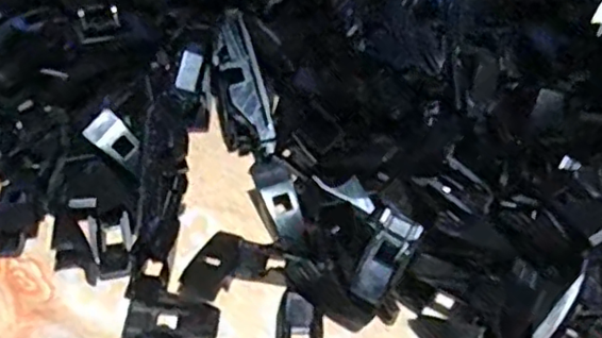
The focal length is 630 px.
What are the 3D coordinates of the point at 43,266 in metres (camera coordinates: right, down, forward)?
(-0.121, 0.046, 0.297)

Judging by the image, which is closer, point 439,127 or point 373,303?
point 373,303

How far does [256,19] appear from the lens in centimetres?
34.1

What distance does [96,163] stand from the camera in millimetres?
310

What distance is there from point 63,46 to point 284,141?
126mm

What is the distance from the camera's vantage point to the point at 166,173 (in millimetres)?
292

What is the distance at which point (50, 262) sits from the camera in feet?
0.977

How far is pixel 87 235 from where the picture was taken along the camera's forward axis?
0.299 m

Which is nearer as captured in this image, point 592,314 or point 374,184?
point 592,314

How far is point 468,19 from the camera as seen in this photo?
0.323 meters

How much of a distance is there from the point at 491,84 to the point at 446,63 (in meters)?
0.025

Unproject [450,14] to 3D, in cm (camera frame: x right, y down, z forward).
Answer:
(7.7, -8.0, 32.8)

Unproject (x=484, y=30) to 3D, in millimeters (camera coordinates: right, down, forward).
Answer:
(92, -70, 318)

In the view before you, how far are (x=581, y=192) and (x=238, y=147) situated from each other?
0.551 ft

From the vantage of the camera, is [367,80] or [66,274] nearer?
[66,274]

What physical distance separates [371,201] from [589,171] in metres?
0.098

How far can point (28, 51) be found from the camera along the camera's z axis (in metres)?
0.333

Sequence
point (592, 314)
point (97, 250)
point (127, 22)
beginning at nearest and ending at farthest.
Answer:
point (592, 314)
point (97, 250)
point (127, 22)

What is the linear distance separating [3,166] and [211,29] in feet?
0.419

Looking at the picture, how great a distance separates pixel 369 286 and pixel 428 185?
2.27 inches

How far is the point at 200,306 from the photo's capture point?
0.943ft

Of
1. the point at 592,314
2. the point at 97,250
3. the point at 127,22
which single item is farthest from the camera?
the point at 127,22

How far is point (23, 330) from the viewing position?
27.4cm
